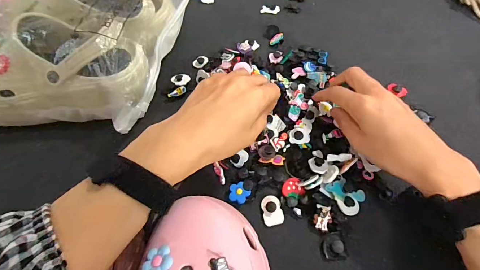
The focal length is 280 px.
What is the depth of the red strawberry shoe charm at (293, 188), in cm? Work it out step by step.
Edges: (281, 190), (305, 190)
Physical span ≈ 2.7 cm
Span in the image = 305 − 281 = 24 px
Depth = focal length × physical span / span in the image = 280 × 2.7 / 24 = 31.5 cm
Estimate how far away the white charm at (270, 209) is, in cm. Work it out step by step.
Edges: (267, 195), (275, 226)
Physical span ≈ 3.5 cm
Span in the image = √((275 − 267)² + (226 − 195)²) = 32 px
Depth = focal length × physical span / span in the image = 280 × 3.5 / 32 = 30.6 cm
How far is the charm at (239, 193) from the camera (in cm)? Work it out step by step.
Edges: (239, 181), (239, 205)
Physical span ≈ 2.6 cm
Span in the image = 205 − 181 = 24 px
Depth = focal length × physical span / span in the image = 280 × 2.6 / 24 = 30.3 cm
